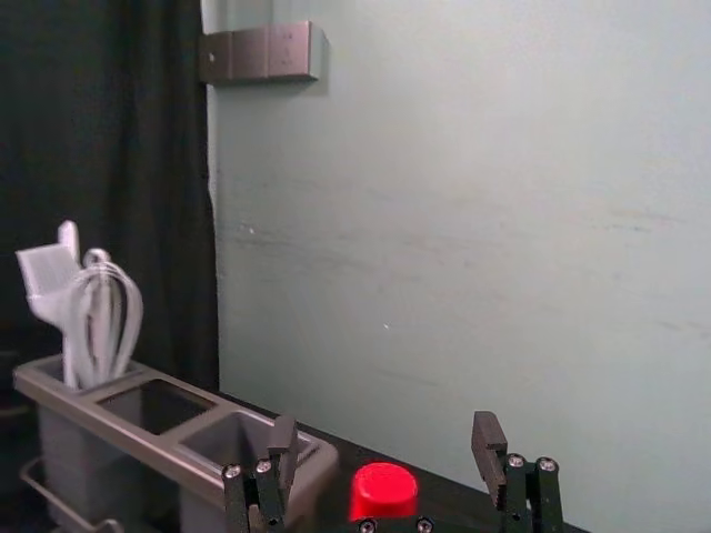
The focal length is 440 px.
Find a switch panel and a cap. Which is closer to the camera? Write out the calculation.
Switch panel: pixel (258, 53), depth ≈ 79.2 cm
Cap: pixel (383, 491), depth ≈ 19.8 cm
Depths: 19.8 < 79.2
Closer: cap
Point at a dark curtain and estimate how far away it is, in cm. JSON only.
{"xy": [101, 146], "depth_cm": 79.7}
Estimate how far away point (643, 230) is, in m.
0.599
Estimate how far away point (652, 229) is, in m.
0.594
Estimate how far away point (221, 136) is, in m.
0.915
